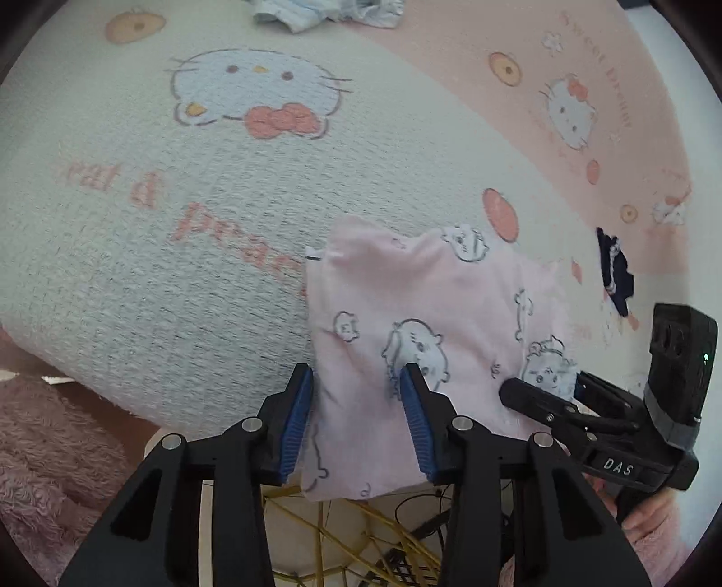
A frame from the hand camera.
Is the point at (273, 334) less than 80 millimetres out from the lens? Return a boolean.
False
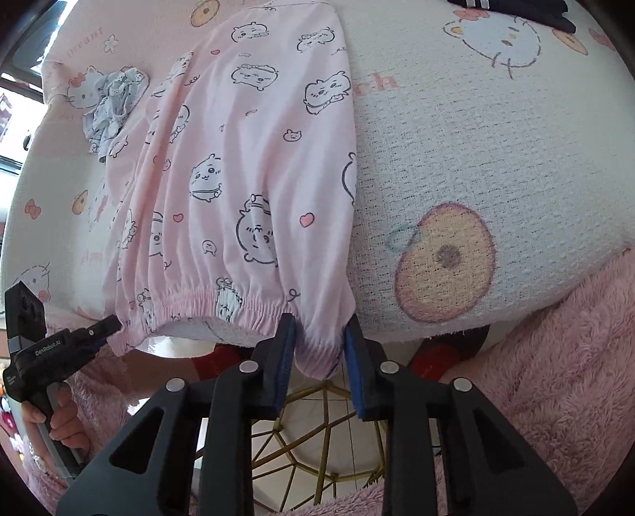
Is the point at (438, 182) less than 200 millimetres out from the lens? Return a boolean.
True
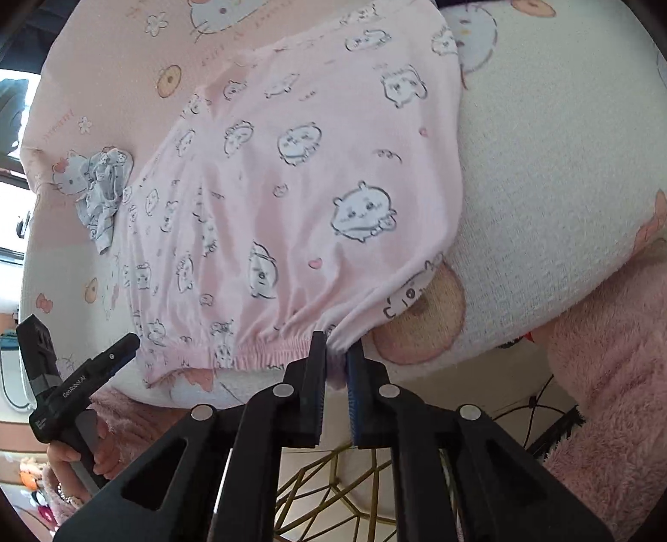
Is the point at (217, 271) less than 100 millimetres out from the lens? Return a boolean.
False
